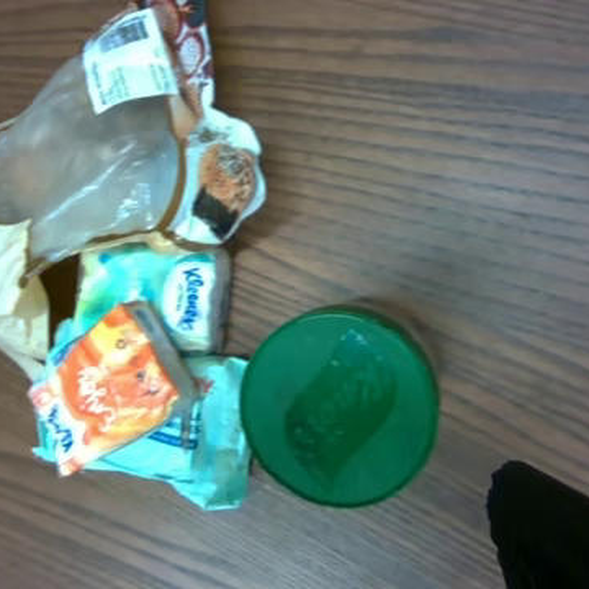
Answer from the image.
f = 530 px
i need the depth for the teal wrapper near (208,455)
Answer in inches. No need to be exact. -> about 10 inches
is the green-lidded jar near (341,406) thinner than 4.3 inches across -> yes
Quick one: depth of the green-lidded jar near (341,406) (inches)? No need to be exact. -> about 7 inches
